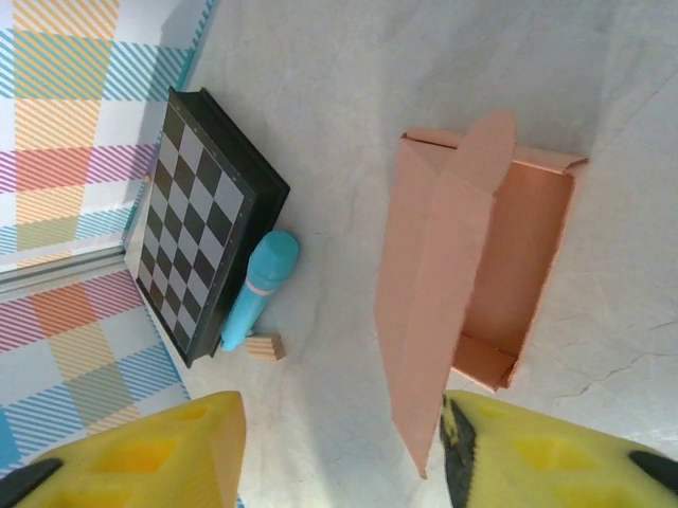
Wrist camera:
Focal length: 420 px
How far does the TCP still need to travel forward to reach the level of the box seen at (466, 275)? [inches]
3
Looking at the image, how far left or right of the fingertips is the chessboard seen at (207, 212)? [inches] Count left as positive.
+6
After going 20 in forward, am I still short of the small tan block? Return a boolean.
False
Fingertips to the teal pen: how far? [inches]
14
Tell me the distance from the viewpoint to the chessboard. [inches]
18
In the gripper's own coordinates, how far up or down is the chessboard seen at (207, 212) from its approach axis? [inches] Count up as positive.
-4
